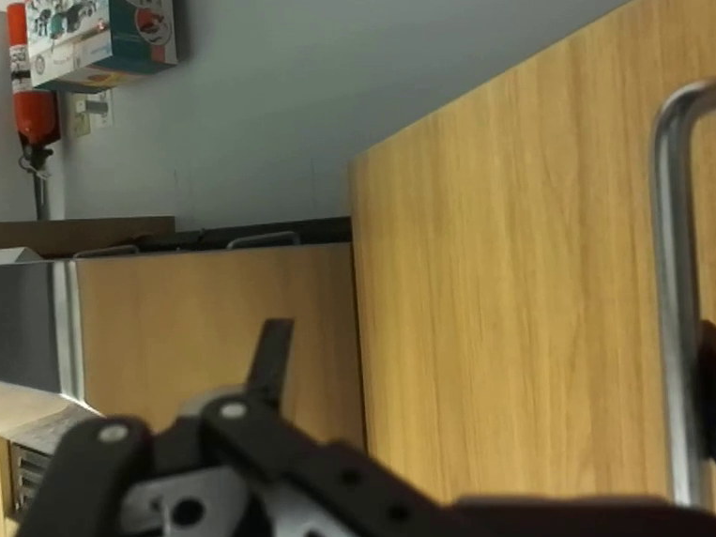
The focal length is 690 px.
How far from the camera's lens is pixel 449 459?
19.44 inches

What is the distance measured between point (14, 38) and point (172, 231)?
619mm

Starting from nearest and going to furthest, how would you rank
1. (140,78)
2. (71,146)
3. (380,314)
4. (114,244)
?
(380,314) < (114,244) < (140,78) < (71,146)

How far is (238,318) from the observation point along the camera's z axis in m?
0.47

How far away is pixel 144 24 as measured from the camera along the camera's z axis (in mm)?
1170

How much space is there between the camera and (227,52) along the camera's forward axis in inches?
46.80

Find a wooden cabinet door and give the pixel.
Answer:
[490,294]

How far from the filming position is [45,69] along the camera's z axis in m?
1.26

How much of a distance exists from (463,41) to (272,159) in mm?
387

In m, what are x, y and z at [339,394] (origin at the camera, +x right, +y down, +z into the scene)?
(-0.015, 0.099, 0.543)

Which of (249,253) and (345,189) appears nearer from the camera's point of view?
(249,253)

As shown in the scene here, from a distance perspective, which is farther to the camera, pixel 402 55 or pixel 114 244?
pixel 114 244

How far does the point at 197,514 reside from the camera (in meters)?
0.12

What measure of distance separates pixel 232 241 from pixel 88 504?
98.3cm

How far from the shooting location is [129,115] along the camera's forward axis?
1.39 m

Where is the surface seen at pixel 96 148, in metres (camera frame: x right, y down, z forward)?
(-0.570, -0.261, 1.481)

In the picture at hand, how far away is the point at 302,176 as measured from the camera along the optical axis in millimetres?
1099

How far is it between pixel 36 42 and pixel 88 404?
1.12 meters

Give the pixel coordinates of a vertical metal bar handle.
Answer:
[673,266]
